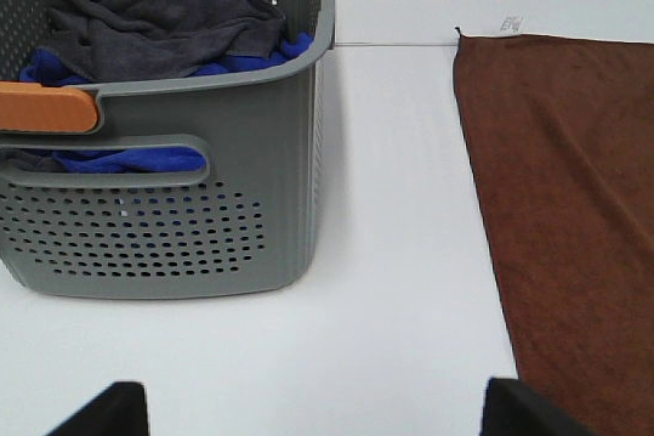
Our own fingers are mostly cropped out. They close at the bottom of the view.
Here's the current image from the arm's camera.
Input: If I want the fingers aimed exactly at the orange handle seen at <6, 105>, how do I shift them without going forward in inches? Number only. Count right and down as positive.
Output: (-5.8, -1.6)
Input: Give the horizontal offset in the image from the fingertips to the grey basket seen at <170, 208>. Use inches. Number only. Use signs: + is right.
Output: -3.3
Input: how far in front of the tool tip is the orange handle seen at <6, 105>, along the approach
Use inches. Number only.
Output: 8.2
Input: What's the approach distance from the fingertips to the grey basket seen at <170, 208> in inches? Number only.
Output: 10.0
